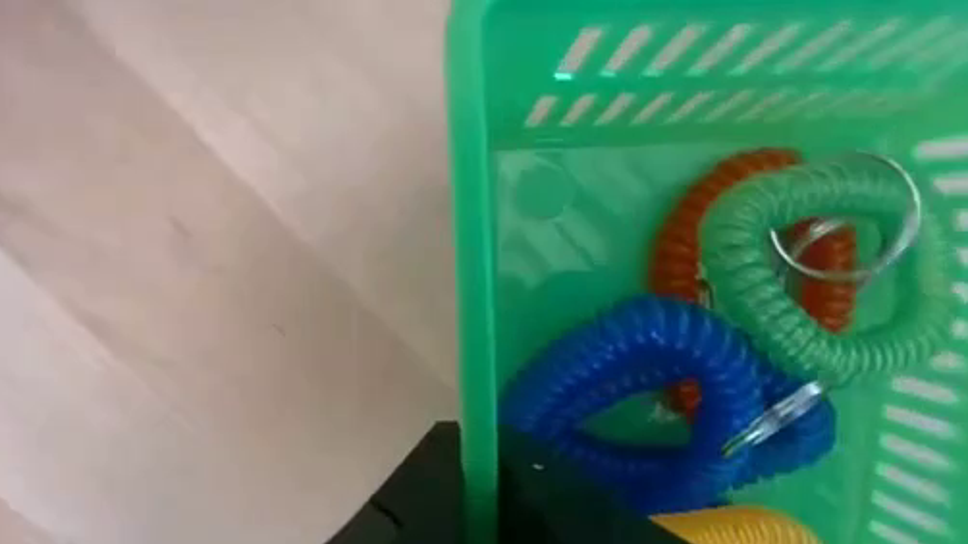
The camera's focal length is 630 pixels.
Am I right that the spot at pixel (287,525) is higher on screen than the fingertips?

no

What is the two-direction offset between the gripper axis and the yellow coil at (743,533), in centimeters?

right by 5.4cm and down by 2.4cm

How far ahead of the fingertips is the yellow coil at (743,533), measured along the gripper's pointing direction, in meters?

0.009m

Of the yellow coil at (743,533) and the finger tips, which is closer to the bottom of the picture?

the yellow coil at (743,533)

